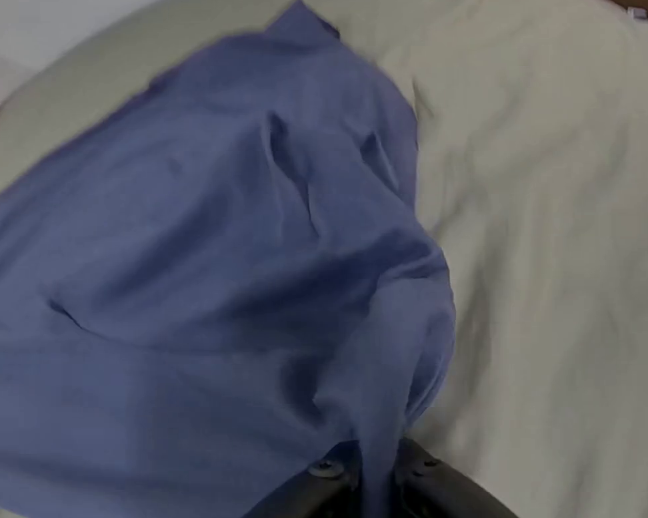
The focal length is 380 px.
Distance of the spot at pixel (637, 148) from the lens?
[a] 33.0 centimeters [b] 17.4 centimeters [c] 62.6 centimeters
b
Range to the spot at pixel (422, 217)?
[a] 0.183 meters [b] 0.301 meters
a
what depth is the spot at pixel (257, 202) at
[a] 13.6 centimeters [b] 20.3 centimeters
b
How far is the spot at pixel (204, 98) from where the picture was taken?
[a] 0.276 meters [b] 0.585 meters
a
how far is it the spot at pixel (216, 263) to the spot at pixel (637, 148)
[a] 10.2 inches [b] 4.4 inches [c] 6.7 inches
a
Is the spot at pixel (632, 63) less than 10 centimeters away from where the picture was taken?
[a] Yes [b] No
b
